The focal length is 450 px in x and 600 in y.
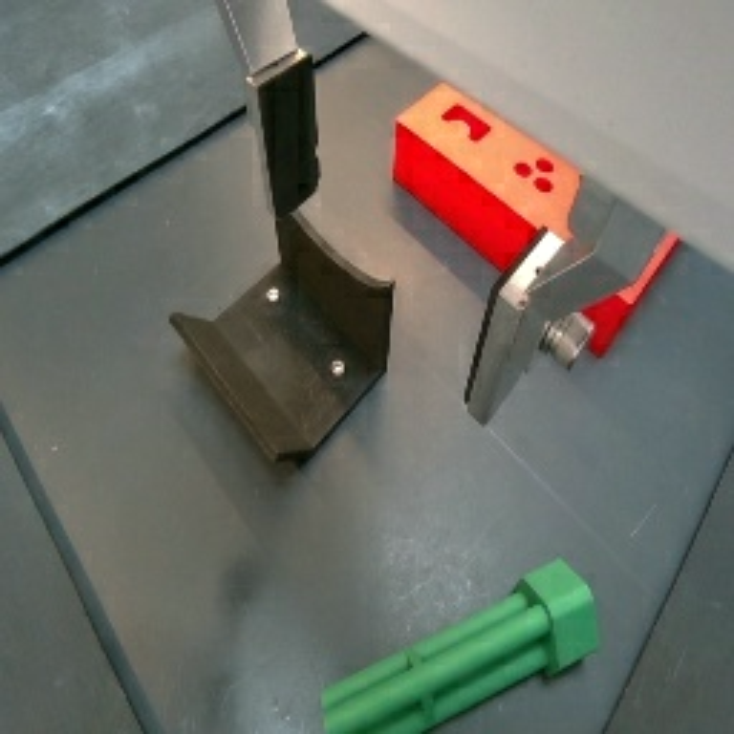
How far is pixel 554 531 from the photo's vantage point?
0.291 meters

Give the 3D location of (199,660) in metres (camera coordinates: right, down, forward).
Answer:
(-0.092, 0.127, 0.255)

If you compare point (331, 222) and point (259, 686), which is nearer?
point (259, 686)

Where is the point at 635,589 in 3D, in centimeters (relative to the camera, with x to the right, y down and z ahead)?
(17.2, 10.4, 27.6)

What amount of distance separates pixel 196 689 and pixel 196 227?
0.947 ft

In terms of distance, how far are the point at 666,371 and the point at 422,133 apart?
248mm

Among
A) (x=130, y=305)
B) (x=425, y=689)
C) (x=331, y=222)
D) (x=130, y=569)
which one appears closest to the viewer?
(x=425, y=689)

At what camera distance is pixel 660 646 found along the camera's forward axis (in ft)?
0.819

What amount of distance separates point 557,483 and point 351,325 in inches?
6.61

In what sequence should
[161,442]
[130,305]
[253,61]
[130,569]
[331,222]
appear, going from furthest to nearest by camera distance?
[331,222]
[130,305]
[161,442]
[130,569]
[253,61]

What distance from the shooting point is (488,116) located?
0.408 m

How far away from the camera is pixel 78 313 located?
0.365 metres

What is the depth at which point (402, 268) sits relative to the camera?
39.2cm

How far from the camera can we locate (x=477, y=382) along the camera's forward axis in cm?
12.8

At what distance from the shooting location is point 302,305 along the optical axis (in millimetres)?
362

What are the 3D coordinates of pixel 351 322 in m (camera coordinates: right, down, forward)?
(-0.006, -0.025, 0.336)

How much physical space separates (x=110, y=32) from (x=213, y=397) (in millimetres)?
300

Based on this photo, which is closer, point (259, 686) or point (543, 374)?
point (259, 686)

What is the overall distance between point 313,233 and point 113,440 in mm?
181

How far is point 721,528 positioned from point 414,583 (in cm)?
19.3

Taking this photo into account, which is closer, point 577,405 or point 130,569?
point 130,569

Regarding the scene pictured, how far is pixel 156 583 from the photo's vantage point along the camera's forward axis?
0.898ft

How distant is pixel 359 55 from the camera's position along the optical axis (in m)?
0.544
